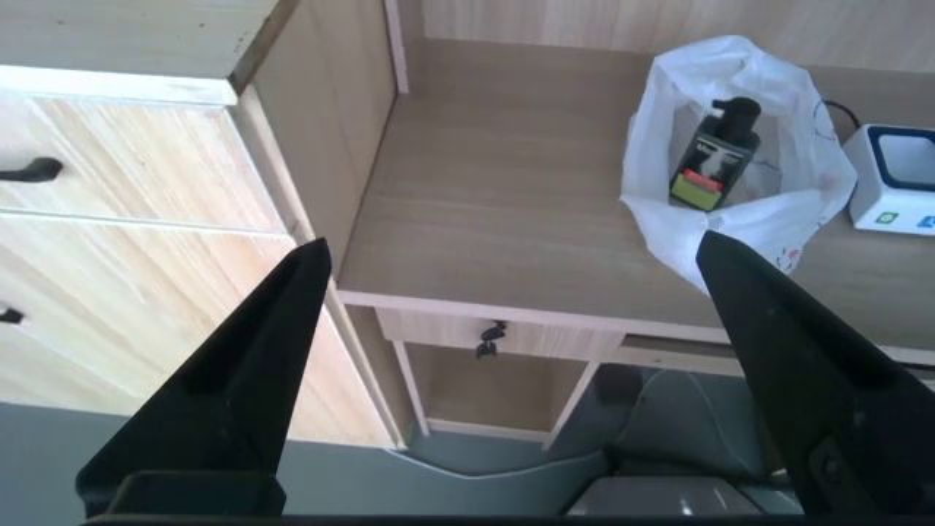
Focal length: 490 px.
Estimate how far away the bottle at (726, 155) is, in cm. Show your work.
Physical span ≈ 6.2 cm
Opposite edges: (692, 136), (746, 166)
Apparent span = √((746 − 692)² + (166 − 136)²) = 62 px
Depth = focal length × physical span / apparent span = 490 × 6.2 / 62 = 49.0 cm
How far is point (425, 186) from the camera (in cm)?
58.1
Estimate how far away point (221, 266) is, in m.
0.454
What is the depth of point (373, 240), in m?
0.536
